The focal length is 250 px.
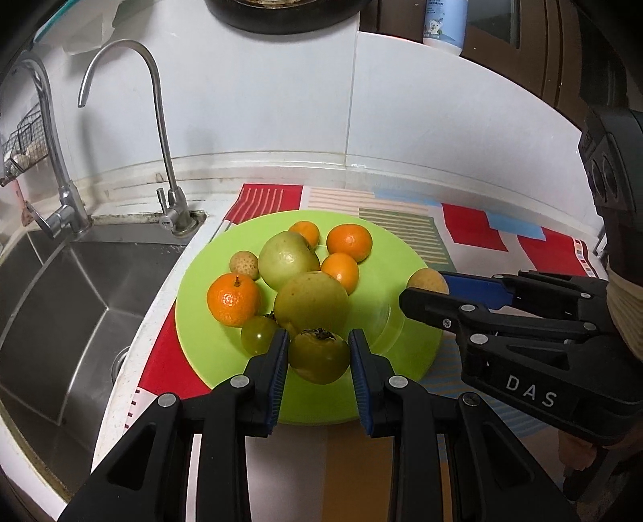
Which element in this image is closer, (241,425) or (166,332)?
(241,425)

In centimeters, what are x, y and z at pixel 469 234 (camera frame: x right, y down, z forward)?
(21.6, -5.5, 30.4)

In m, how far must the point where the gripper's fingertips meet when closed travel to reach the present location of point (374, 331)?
0.070

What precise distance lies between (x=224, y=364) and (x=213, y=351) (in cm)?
1.3

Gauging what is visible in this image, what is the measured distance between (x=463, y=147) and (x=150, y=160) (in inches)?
20.43

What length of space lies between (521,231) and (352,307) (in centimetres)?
36.5

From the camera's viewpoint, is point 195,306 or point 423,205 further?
point 423,205

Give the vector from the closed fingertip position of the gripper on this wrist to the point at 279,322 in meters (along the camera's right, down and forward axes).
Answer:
(-0.025, -0.002, 0.027)

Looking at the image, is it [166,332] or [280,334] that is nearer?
[280,334]

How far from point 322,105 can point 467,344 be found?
0.326 metres

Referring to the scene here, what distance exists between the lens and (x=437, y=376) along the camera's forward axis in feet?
0.526

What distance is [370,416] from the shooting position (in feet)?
0.214

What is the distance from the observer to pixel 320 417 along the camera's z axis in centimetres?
12.4

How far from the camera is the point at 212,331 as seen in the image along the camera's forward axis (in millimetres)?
167

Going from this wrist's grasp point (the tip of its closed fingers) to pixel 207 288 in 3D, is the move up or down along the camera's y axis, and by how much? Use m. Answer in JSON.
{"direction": "up", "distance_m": 0.022}

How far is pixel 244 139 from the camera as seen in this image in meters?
0.314

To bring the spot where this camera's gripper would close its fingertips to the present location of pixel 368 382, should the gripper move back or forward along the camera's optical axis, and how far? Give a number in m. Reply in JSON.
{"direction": "back", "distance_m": 0.053}

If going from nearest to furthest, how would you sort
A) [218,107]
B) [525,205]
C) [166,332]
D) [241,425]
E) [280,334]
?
[241,425] < [280,334] < [166,332] < [218,107] < [525,205]

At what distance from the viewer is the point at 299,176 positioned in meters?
0.339

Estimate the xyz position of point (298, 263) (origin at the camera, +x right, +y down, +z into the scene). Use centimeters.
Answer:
(-1.5, -0.7, 18.2)

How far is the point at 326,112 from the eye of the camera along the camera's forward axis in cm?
28.3

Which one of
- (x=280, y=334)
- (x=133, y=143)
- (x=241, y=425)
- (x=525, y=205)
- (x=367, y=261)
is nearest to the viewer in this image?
(x=241, y=425)

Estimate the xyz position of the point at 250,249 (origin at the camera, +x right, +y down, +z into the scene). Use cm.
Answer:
(-6.7, -2.3, 23.6)

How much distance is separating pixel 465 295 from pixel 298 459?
146 millimetres

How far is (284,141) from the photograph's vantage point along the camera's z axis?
0.317 meters

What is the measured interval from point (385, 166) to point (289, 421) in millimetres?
342

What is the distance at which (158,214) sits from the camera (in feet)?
1.063
